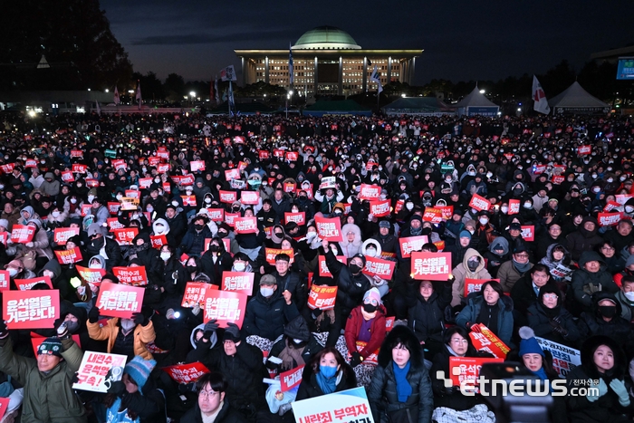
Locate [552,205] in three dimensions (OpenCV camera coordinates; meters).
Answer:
(4.59, -0.12, 7.95)

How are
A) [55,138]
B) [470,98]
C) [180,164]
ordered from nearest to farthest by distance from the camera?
[180,164] < [55,138] < [470,98]

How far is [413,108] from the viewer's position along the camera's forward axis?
3669cm

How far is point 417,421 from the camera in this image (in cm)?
330

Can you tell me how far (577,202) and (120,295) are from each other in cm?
840

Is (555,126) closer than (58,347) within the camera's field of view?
No

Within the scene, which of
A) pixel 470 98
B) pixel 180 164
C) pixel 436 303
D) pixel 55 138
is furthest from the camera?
pixel 470 98

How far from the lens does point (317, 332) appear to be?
468cm

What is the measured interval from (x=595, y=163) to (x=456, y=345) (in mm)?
10686

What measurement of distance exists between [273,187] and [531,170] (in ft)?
24.1

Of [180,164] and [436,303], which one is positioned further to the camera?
[180,164]

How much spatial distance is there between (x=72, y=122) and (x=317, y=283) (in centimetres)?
2935

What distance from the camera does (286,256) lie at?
4938 millimetres

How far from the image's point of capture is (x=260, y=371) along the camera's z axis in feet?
12.8

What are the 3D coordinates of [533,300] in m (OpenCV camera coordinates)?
(2.45, 1.01, 4.61)

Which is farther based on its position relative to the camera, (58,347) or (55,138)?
(55,138)

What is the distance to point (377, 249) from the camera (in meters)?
5.82

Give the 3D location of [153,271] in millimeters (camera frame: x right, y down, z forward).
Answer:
(-2247, 822, 5590)

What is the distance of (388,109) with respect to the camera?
37219mm

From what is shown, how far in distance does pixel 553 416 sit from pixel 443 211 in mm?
4776

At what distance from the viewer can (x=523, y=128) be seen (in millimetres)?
22328

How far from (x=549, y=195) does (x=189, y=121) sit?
24487mm

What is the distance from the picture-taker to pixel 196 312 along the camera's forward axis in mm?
4641
